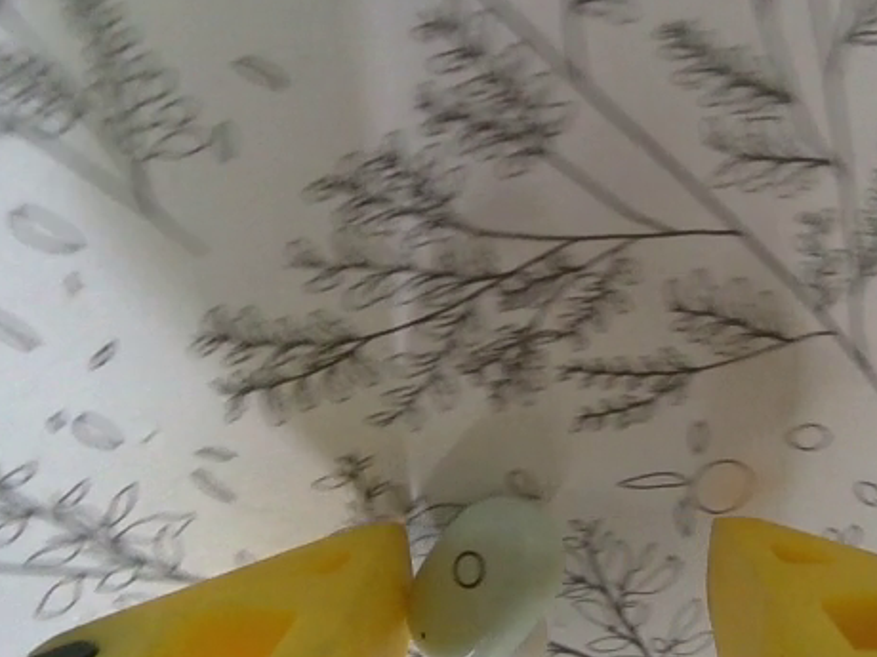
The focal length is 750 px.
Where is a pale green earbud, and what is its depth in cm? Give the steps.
Pixel: (485, 587)
Opposite edges: (422, 568), (551, 601)
Size in pixels = sqrt((551 - 422)^2 + (601 - 568)^2) = 133 px
Physical size ≈ 1.7 cm
Distance = focal length * physical size / size in pixels = 750 * 1.7 / 133 = 9.6 cm
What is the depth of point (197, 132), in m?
0.07
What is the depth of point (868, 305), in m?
0.10
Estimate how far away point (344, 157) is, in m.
0.08
